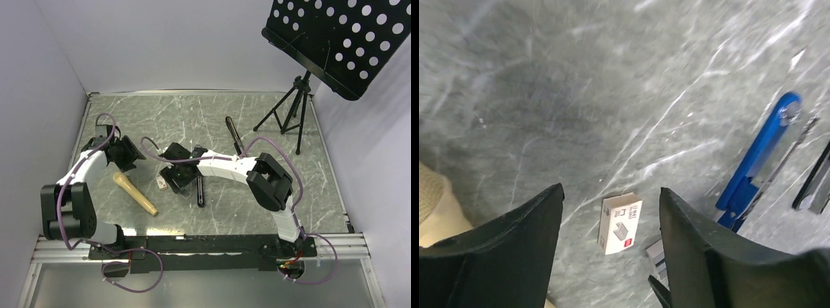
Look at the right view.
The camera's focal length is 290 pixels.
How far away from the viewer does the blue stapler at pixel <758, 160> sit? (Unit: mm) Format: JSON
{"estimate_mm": 319}
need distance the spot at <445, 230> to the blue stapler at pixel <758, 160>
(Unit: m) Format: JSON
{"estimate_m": 0.300}
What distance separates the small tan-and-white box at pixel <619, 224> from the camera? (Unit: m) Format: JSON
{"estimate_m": 0.245}
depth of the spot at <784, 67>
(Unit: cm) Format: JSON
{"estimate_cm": 28.5}
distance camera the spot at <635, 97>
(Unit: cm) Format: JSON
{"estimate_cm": 21.1}
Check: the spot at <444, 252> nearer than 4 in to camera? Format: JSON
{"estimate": true}
